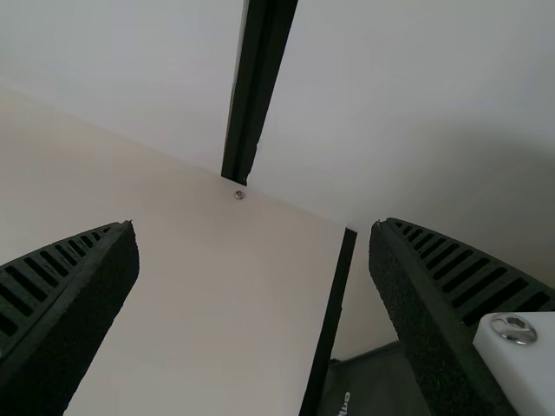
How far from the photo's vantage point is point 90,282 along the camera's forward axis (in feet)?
0.272

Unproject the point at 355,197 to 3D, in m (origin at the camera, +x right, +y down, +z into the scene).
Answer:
(0.098, -0.013, 0.437)

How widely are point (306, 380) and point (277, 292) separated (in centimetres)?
10.3

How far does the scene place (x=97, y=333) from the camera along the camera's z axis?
8.6 centimetres

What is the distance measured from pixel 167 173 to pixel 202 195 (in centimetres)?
5.8

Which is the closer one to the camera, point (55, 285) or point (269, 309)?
point (55, 285)

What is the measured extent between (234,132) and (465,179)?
26.3 cm

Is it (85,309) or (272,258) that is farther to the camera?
(272,258)

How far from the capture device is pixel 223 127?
1.350 feet

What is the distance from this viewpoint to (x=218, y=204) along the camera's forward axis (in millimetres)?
465

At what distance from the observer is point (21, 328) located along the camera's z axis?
66 mm

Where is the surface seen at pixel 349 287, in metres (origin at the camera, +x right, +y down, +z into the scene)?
(0.094, 0.105, 0.448)

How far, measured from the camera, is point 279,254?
1.472 ft

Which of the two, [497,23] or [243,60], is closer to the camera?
[497,23]

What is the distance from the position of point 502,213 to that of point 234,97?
32.6 cm

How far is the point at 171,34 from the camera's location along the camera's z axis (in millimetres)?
332

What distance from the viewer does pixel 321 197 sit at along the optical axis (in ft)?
1.501

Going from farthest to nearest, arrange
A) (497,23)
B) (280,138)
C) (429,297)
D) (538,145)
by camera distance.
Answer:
(280,138), (538,145), (497,23), (429,297)

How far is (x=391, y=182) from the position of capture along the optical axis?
1.304 feet

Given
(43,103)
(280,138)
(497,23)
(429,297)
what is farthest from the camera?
(43,103)

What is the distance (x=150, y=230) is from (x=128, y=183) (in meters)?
0.077

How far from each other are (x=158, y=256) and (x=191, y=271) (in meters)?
0.044

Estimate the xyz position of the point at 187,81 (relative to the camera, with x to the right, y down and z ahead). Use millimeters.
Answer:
(-99, -138, 372)
